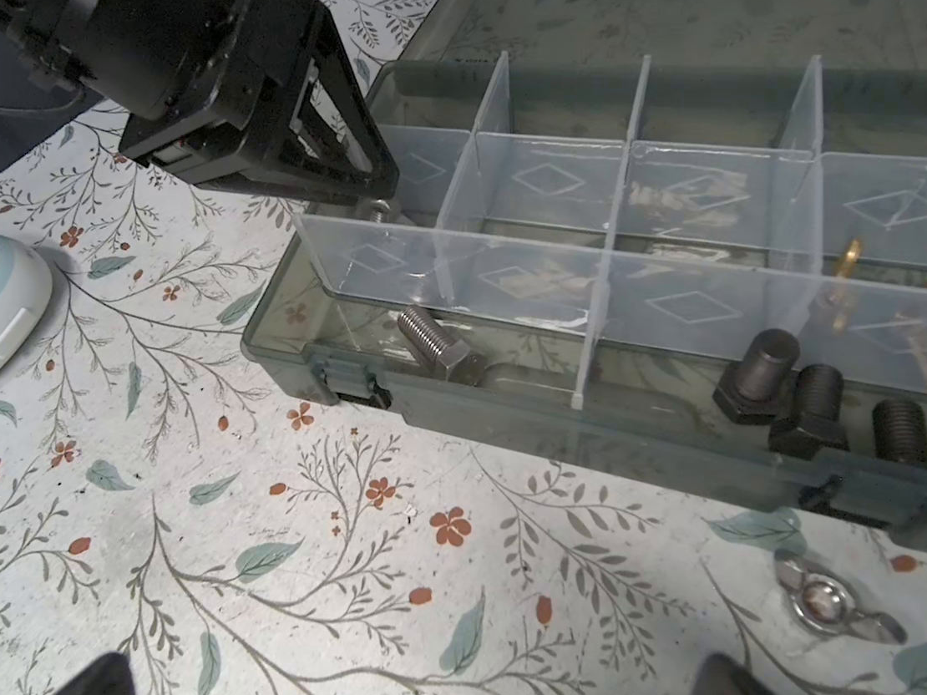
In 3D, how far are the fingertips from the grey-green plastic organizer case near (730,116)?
297 millimetres
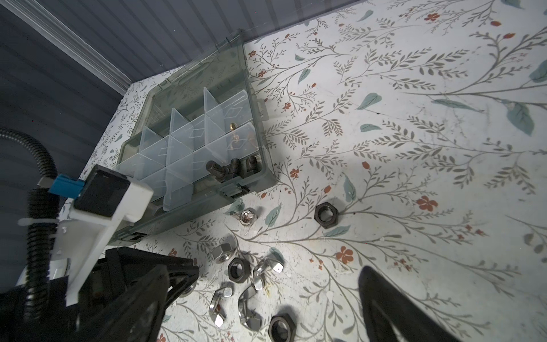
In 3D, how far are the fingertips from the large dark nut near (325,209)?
140 millimetres
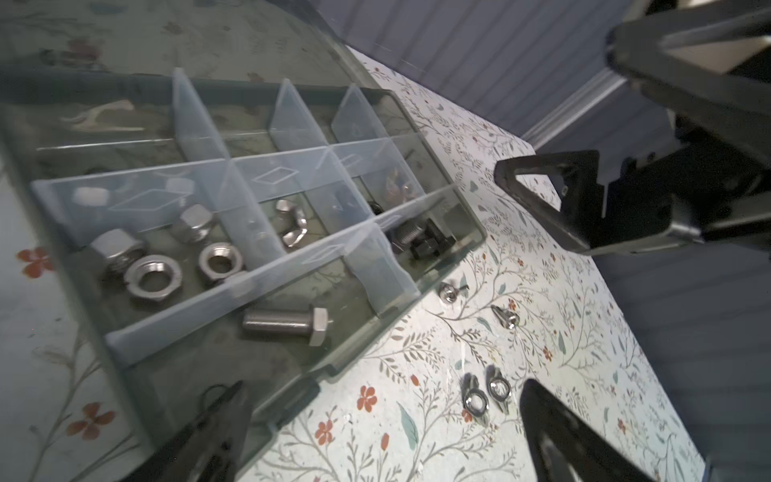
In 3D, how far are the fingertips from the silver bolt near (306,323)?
93 millimetres
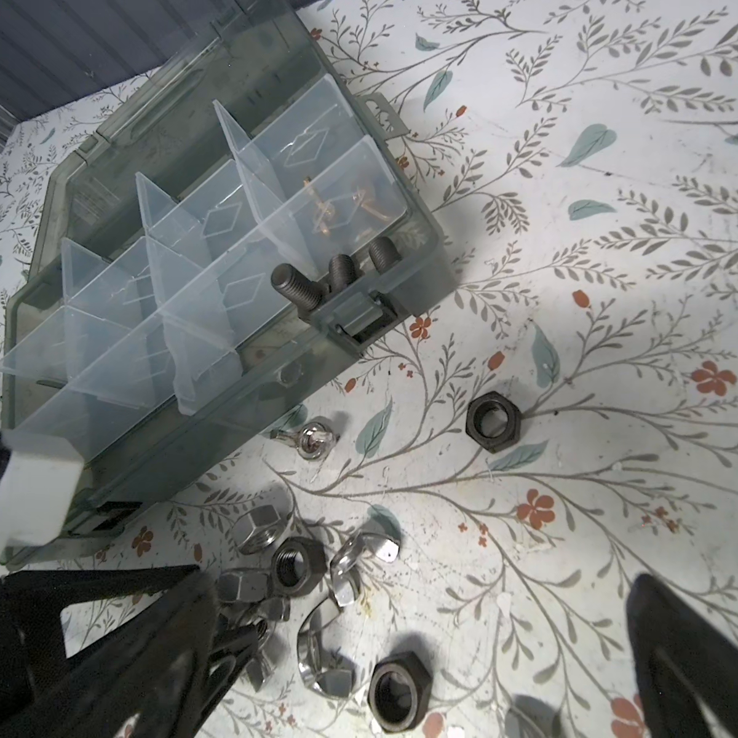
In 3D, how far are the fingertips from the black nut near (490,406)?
112 millimetres
